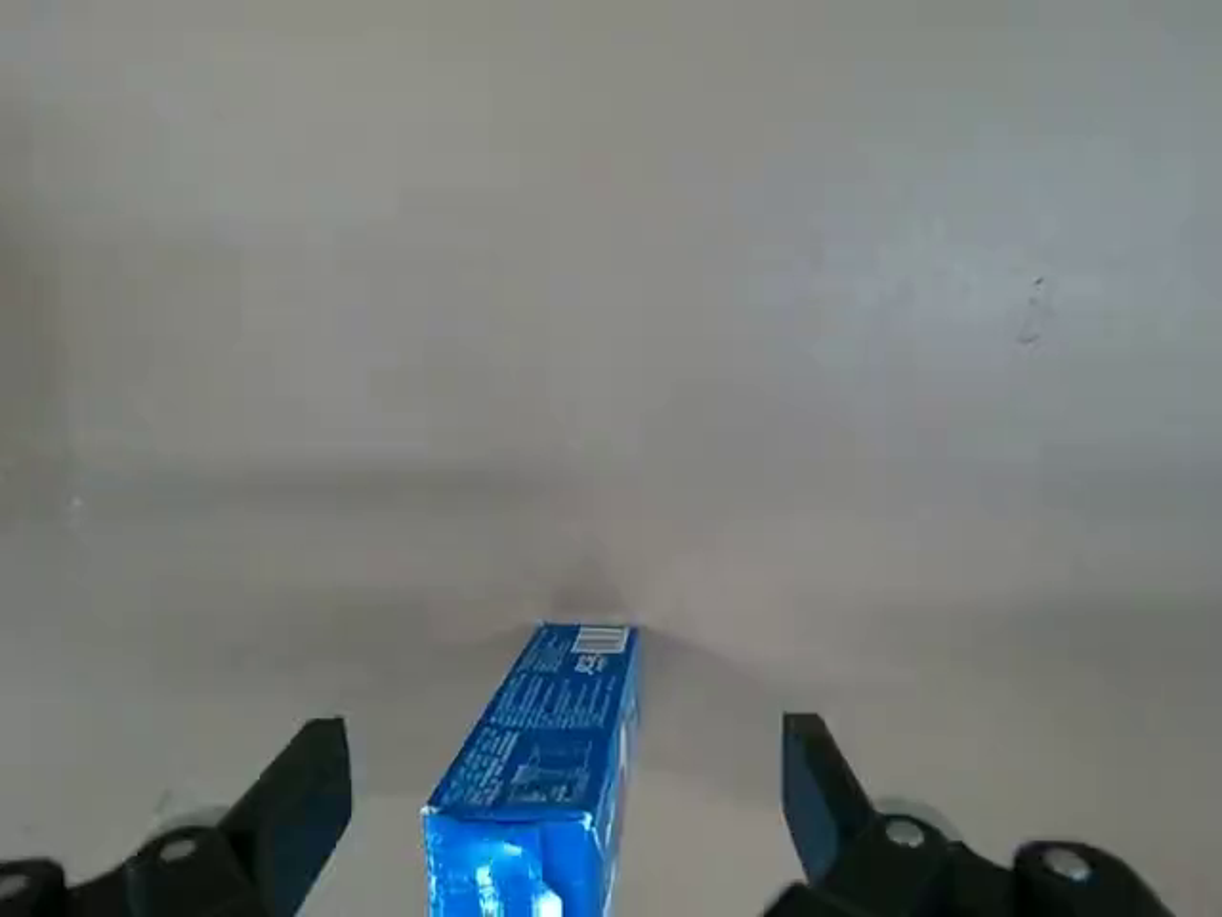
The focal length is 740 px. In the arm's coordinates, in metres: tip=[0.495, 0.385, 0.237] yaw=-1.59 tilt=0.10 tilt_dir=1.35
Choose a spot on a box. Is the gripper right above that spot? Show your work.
Box: at (524, 816)
Going straight down, the gripper lands at: (640, 525)
Offset right in the picture ≈ -0.024 m
Offset up in the picture ≈ -0.056 m
Picture right, in the arm's axes = (cos(yaw), sin(yaw)) = (cos(-1.59), sin(-1.59)) = (-0.019, -1.000)
Picture up, in the arm's axes = (-sin(yaw), cos(yaw)) = (1.000, -0.019)
Move = offset right × picture right + offset up × picture up = -0.024 × (-0.019, -1.000) + (-0.056) × (1.000, -0.019) = (-0.056, 0.025) m
Goal = tip + move = (0.495, 0.385) + (-0.056, 0.025) = (0.439, 0.410) m
Distance to move = √((-0.056)² + 0.025²) = 0.061 m
Lined up (within 0.02 m)? 0.061 ≥ 0.02, so no
